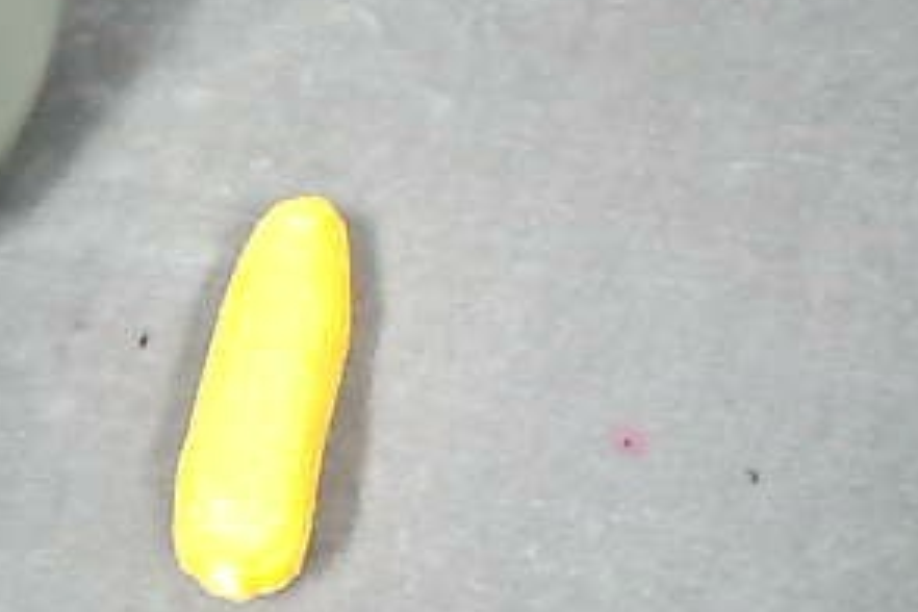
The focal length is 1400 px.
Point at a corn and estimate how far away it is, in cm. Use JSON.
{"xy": [263, 398], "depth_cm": 40.6}
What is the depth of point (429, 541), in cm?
41.8
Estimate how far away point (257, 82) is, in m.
0.499
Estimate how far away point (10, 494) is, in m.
0.444
